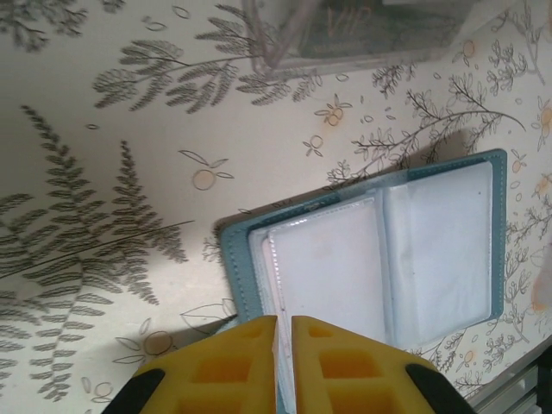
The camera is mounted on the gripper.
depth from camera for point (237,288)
Somewhere near 5.4 inches.
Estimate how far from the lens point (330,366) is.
The depth is 2.8 inches.
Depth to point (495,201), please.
It's about 7.1 inches away.
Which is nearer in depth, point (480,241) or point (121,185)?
Point (121,185) sits closer.
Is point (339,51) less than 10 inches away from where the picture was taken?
yep
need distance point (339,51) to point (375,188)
About 2.5 inches.
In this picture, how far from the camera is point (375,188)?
It's about 6.4 inches away.
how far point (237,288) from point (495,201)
Roughly 5.7 inches in a straight line.
